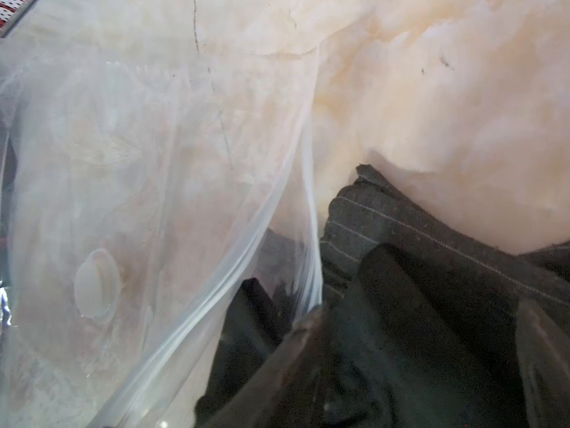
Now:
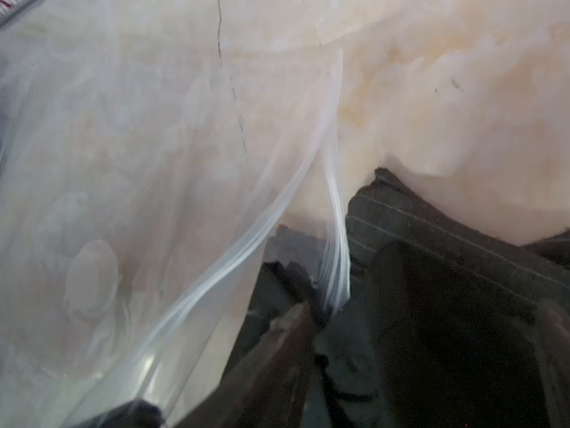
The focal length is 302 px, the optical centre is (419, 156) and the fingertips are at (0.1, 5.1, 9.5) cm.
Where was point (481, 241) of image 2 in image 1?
[476, 251]
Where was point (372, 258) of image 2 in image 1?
[356, 268]
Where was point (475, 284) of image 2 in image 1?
[471, 303]
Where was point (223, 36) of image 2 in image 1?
[199, 25]
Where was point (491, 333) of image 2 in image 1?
[488, 362]
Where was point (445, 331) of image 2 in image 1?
[444, 351]
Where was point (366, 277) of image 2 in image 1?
[350, 289]
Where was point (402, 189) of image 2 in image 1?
[386, 189]
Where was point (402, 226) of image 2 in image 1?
[385, 233]
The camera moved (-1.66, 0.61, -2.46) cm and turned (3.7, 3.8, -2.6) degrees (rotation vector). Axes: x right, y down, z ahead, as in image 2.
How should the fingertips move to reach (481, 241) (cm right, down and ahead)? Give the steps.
Match in image 1: (476, 251)
Lens distortion: small
Corrected for the turn = (476, 251) rotated by (-3.7, -3.8, 2.6) degrees = (452, 274)
Parallax in y = 274 - 241 = 33 px
Pixels from centre = 274 - 156 = 118 px
Depth = (focal length * move down - pixels from centre * move ahead) / parallax = (302 * 0.61 - 118 * (-2.46)) / 33 = (184.22 - (-290.28)) / 33 = 474.5 / 33 = 14.4 cm
Right of the camera ≈ 3.0 cm
Down from the camera ≈ 3.8 cm
From the fingertips = (right, down, depth) - fingertips = (3.0, 3.8, 14.4) - (0.1, 5.1, 9.5) = (2.9, -1.3, 4.9) cm
Would closing now pinch that exact spot? no
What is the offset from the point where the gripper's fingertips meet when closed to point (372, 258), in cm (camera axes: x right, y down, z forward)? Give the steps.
Match in image 1: (356, 268)
Lens distortion: small
Corrected for the turn = (356, 268) rotated by (-3.7, -3.8, 2.6) degrees = (327, 289)
Parallax in x = 327 - 372 = -45 px
Pixels from centre = 327 - 419 = -92 px
Depth = (focal length * move right - pixels from centre * move ahead) / parallax = (302 * (-1.66) - (-92) * (-2.46)) / (-45) = (-501.32 - 226.32) / (-45) = -727.64 / (-45) = 16.2 cm
Right of the camera ≈ -2.6 cm
Down from the camera ≈ 5.1 cm
From the fingertips = (right, down, depth) - fingertips = (-2.6, 5.1, 16.2) - (0.1, 5.1, 9.5) = (-2.7, 0.0, 6.7) cm
Would closing now pinch that exact spot? no
